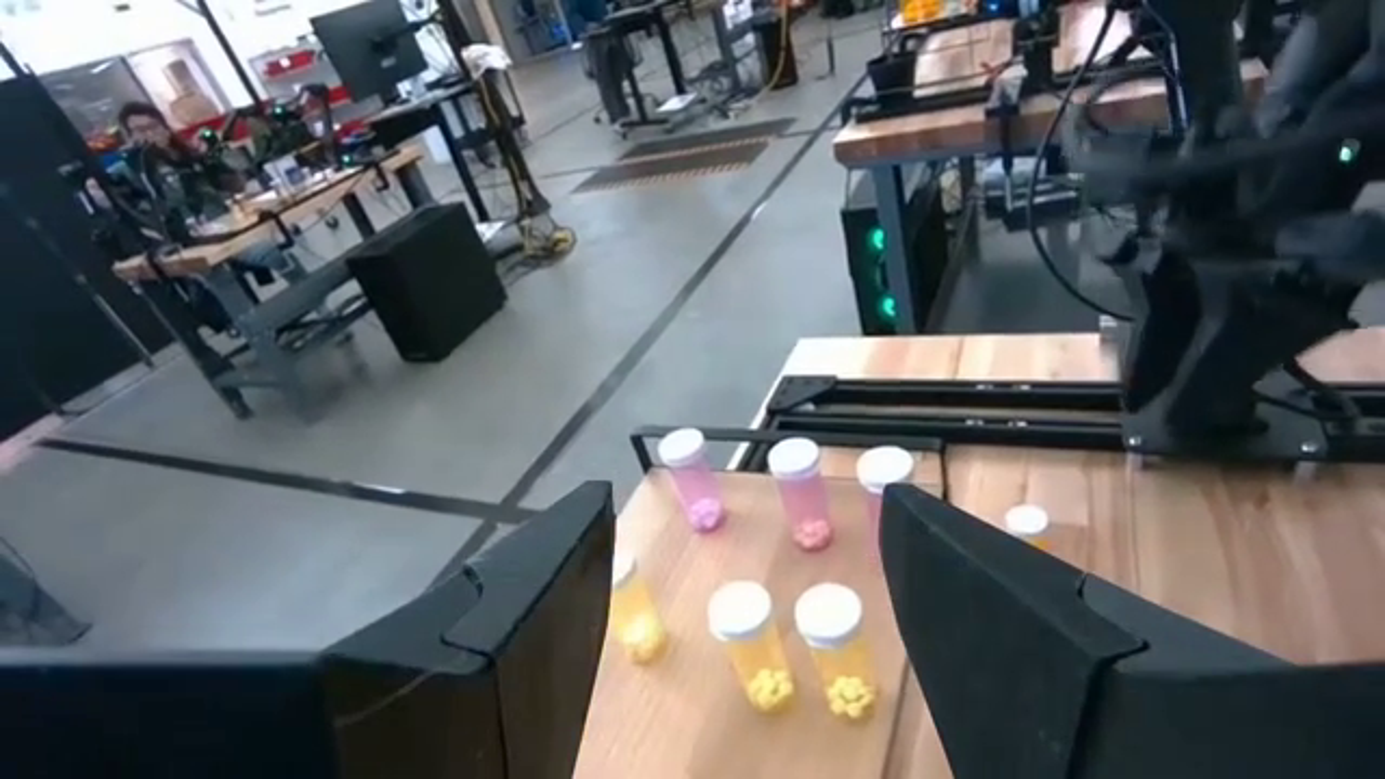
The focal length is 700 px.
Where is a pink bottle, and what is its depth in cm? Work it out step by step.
Pixel: (680, 444)
Edge pixels: (675, 431), (716, 527)
Apparent size = sqrt((716 - 675)**2 + (527 - 431)**2) = 104 px
Real size ~ 6.4 cm
Depth = focal length * real size / apparent size = 700 * 6.4 / 104 = 43.1 cm
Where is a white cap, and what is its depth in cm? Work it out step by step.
Pixel: (829, 604)
Edge pixels: (795, 615), (862, 615)
Apparent size = 862 - 795 = 67 px
Real size ~ 2.6 cm
Depth = focal length * real size / apparent size = 700 * 2.6 / 67 = 27.2 cm
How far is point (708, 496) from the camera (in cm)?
41.5
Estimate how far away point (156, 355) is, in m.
3.988
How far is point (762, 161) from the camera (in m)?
4.143
